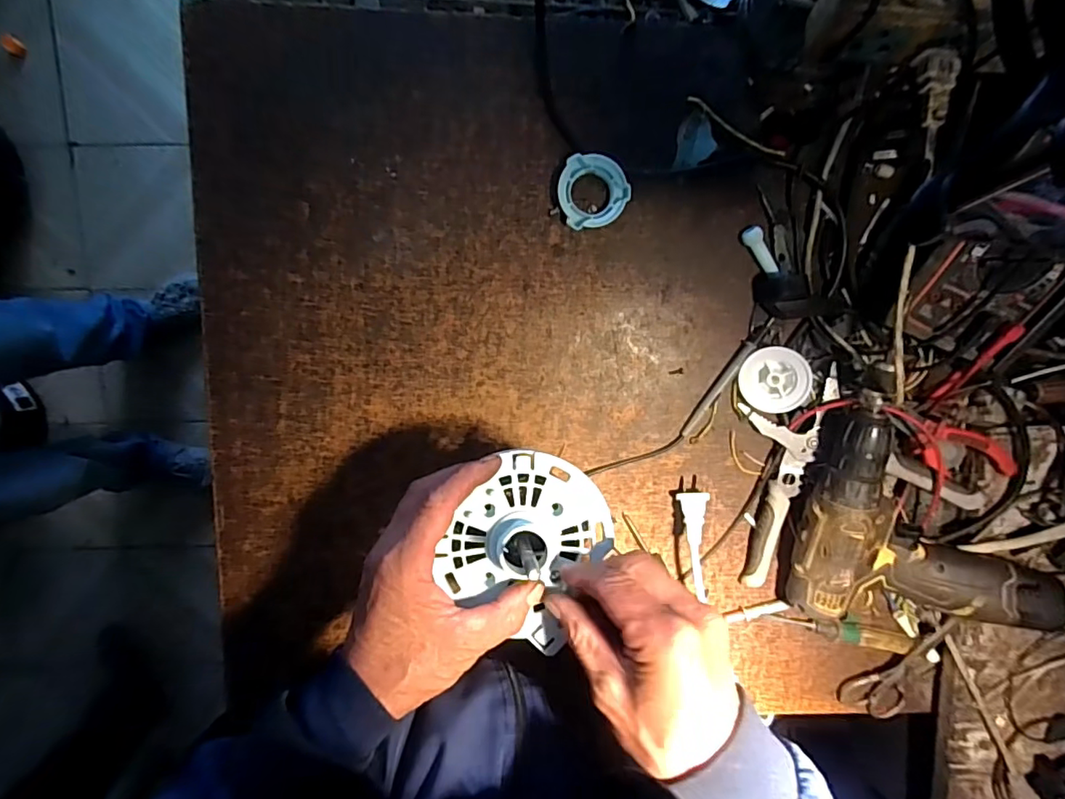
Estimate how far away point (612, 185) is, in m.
0.417
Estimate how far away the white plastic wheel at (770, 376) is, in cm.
44.8
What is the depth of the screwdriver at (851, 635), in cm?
49.9
